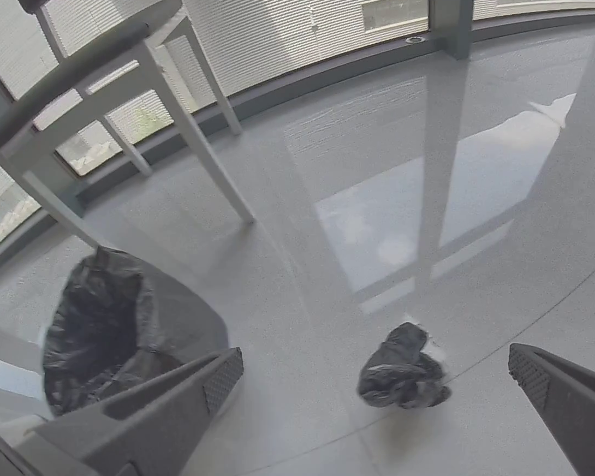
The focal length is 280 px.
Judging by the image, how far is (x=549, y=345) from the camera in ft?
0.994

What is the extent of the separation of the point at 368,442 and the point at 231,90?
990mm

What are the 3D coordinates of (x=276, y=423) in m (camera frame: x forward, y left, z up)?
(0.410, 0.044, -0.286)

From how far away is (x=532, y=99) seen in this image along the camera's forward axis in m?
0.564

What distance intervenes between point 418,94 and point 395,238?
0.509 metres

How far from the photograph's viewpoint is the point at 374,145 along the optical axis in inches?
25.83

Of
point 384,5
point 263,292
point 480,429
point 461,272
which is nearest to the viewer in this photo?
point 480,429

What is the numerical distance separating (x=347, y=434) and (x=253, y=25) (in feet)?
3.331

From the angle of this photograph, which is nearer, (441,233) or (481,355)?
(481,355)

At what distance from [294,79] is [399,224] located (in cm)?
62.1

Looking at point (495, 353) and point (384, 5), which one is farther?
point (384, 5)

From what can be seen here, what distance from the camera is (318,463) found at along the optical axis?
0.357 meters

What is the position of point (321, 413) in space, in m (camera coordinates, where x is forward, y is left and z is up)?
(0.395, -0.024, -0.263)

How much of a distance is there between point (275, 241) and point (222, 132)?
49.5cm

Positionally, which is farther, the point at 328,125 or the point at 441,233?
the point at 328,125

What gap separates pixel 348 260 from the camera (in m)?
0.514

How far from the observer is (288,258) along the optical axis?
565mm

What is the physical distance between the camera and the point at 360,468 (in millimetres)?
334

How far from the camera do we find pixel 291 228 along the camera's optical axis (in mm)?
603

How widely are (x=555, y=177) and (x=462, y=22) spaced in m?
0.678

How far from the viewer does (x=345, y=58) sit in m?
0.838

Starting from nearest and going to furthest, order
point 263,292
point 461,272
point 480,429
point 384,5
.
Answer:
point 480,429 → point 461,272 → point 263,292 → point 384,5

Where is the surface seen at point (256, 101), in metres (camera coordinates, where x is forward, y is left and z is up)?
(0.856, 0.145, 0.427)
